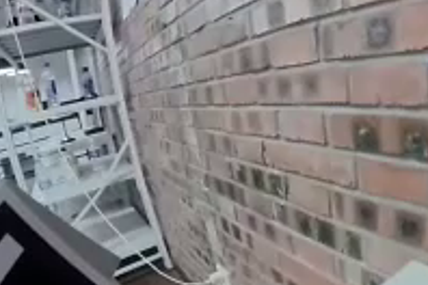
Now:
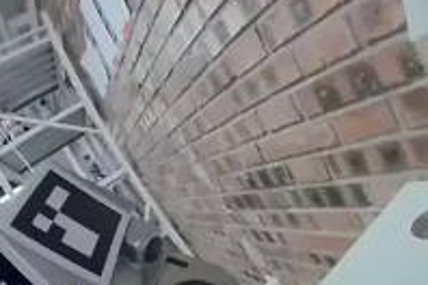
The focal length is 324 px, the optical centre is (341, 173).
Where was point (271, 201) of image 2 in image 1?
[254, 203]
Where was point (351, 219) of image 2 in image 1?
[333, 262]
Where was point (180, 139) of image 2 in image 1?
[184, 97]
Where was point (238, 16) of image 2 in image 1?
[303, 5]
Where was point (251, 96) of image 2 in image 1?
[280, 93]
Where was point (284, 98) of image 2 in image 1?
[316, 113]
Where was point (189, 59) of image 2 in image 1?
[227, 23]
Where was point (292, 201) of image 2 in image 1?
[277, 215]
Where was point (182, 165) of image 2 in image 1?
[176, 122]
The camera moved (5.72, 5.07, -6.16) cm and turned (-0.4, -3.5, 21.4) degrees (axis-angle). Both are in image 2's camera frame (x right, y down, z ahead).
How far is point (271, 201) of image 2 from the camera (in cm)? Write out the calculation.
Same point in image 1: (254, 203)
Lens distortion: small
Without the rotation = (254, 203) rotated by (0.4, 3.5, -21.4) degrees = (291, 226)
Parallax in y = 226 - 201 = 25 px
Pixels from centre = 226 - 173 = 53 px
Depth = (focal length * move down - pixels from centre * move ahead) / parallax = (324 * 5.07 - 53 * (-6.16)) / 25 = (1642.68 - (-326.48)) / 25 = 1969.16 / 25 = 78.8 cm
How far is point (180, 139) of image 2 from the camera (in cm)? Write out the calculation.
Same point in image 1: (184, 97)
Lens distortion: too large to triangulate
Depth ≈ 94.0 cm
